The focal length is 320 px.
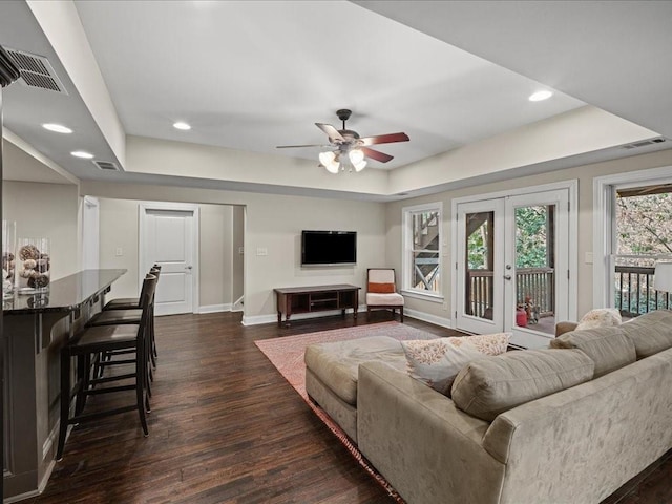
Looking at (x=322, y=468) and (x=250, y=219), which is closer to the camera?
(x=322, y=468)

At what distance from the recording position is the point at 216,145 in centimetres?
431

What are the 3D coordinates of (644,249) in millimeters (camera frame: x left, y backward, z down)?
(-3096, -3254, -26)

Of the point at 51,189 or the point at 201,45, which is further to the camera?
the point at 51,189

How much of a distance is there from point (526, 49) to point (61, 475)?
3413 millimetres

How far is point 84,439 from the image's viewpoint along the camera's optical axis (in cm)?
224

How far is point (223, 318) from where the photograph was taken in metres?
5.81

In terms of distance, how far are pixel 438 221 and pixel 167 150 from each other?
4160 mm

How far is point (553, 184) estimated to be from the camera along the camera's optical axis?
3.81 meters

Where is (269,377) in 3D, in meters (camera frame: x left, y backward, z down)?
(0.67, -3.27, 1.27)

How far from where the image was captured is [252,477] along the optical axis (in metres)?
1.89

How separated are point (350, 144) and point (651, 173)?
290cm

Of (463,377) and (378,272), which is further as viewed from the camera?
(378,272)

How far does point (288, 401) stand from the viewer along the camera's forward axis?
2773 millimetres

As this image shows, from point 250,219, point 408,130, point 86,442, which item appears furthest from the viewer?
point 250,219

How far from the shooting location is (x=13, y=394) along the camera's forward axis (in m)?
1.75

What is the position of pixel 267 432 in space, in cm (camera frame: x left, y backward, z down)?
(50, -233, 130)

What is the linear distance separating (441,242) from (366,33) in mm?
3843

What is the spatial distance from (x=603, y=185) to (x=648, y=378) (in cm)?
257

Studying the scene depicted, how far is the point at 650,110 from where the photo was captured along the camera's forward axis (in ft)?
7.04

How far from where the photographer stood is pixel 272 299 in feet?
18.3

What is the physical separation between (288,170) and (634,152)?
395cm

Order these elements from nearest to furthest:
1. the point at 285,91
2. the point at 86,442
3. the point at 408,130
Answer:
the point at 86,442 < the point at 285,91 < the point at 408,130
